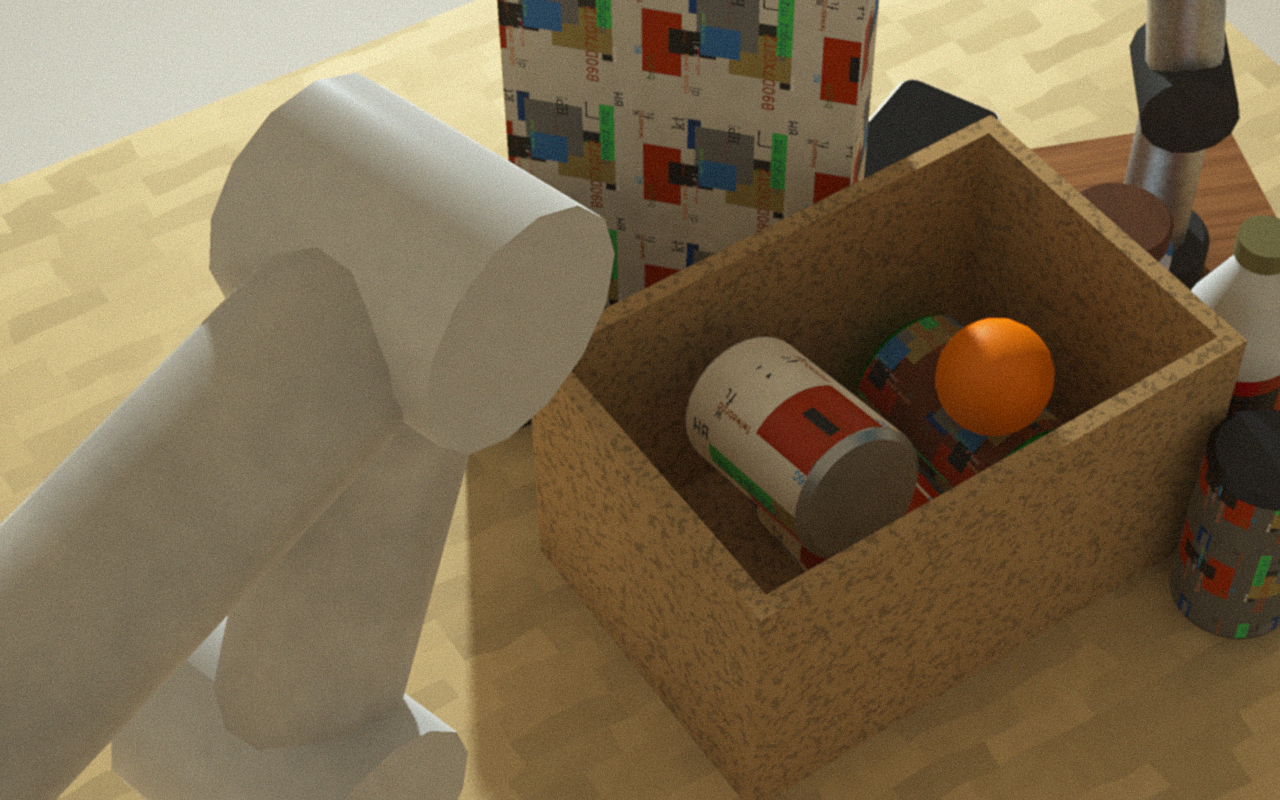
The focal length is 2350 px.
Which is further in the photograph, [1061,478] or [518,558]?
[518,558]

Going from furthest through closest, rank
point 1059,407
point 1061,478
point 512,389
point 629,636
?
point 1059,407 → point 629,636 → point 1061,478 → point 512,389

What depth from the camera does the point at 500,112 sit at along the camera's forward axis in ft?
5.03

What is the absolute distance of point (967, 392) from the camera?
3.992 feet

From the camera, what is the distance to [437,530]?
91.5cm

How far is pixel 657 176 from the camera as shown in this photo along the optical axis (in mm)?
1305

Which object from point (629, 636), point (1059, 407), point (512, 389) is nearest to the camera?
point (512, 389)

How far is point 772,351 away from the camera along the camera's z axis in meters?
1.20

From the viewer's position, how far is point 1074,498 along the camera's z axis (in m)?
1.18

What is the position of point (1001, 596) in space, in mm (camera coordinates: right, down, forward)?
(185, 101, 1203)

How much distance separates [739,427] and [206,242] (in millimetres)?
442

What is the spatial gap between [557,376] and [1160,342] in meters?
0.45

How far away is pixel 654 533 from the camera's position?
113.6 cm

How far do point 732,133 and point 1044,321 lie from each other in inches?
8.14

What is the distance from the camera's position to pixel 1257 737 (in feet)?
4.01

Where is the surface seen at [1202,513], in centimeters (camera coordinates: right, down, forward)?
(29.0, 5.8, 121.0)

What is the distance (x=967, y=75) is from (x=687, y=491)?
0.40 m

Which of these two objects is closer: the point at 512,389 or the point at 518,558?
the point at 512,389

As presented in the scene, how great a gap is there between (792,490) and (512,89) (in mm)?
293

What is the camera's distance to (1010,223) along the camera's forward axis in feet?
4.25

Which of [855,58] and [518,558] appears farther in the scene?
[518,558]

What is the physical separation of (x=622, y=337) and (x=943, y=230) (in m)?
0.22

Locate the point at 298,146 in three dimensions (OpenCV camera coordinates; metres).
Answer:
(-0.123, -0.092, 0.848)
